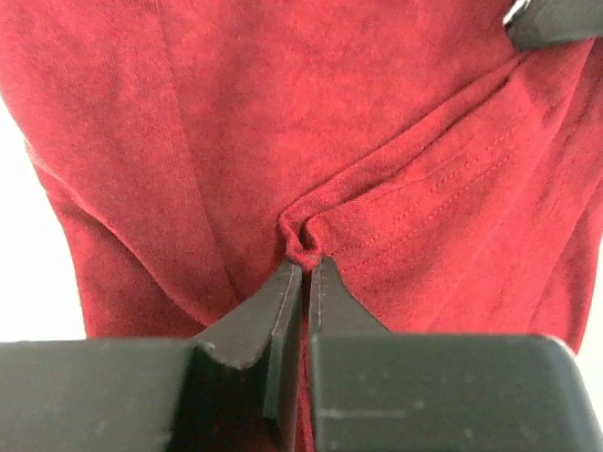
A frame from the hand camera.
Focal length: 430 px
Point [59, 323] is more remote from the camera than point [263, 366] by 58 millimetres.
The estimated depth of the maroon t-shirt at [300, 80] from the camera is 135 millimetres.
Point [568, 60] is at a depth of 155 millimetres.
